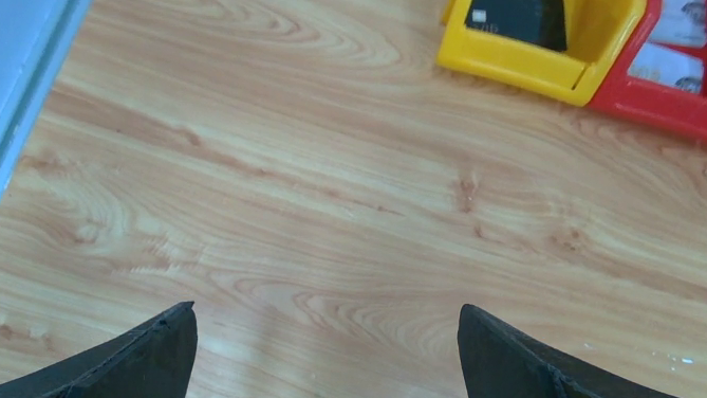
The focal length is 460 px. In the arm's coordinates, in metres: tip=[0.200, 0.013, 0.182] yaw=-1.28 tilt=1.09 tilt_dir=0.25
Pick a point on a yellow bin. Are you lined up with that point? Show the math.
Yellow bin: pixel (560, 74)
Going straight down, the gripper lands at: (309, 332)
Gap right in the picture ≈ 0.177 m
Gap up in the picture ≈ 0.185 m
Picture right, in the arm's axes = (cos(yaw), sin(yaw)) = (cos(-1.28), sin(-1.28)) = (0.287, -0.958)
Picture up, in the arm's axes = (-sin(yaw), cos(yaw)) = (0.958, 0.287)
Move = gap right × picture right + gap up × picture up = 0.177 × (0.287, -0.958) + 0.185 × (0.958, 0.287) = (0.228, -0.116) m
Target = tip + move = (0.200, 0.013) + (0.228, -0.116) = (0.428, -0.103) m
Distance to move = √(0.228² + (-0.116)²) = 0.256 m
Lined up (within 0.02 m)? 0.256 ≥ 0.02, so no
